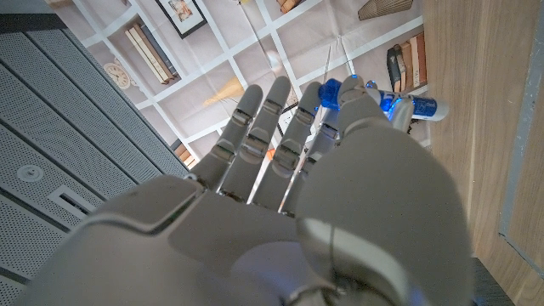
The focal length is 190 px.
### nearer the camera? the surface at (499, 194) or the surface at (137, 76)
The surface at (499, 194).

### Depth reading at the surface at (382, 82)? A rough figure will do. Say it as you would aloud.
Fifty-four centimetres.

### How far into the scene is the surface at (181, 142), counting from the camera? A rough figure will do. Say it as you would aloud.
Seventy-one centimetres.

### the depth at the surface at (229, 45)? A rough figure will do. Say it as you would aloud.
Fifty-three centimetres.

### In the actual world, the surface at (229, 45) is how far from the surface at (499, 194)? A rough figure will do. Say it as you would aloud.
Seventy-three centimetres.

